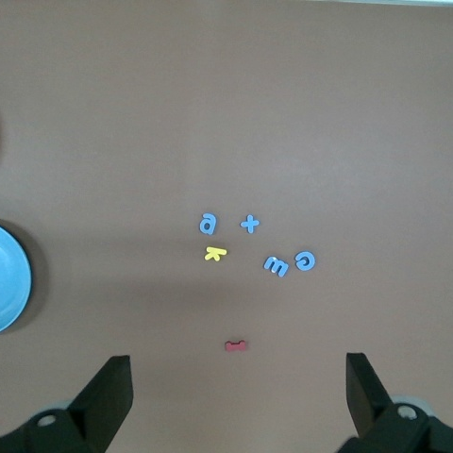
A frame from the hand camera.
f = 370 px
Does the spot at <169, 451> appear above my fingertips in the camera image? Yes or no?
no
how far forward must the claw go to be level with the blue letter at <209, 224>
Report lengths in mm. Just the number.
443
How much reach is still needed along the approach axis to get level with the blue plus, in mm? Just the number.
446
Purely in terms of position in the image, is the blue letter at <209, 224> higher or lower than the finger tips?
higher
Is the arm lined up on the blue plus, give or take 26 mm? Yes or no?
yes
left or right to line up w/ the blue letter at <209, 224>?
left
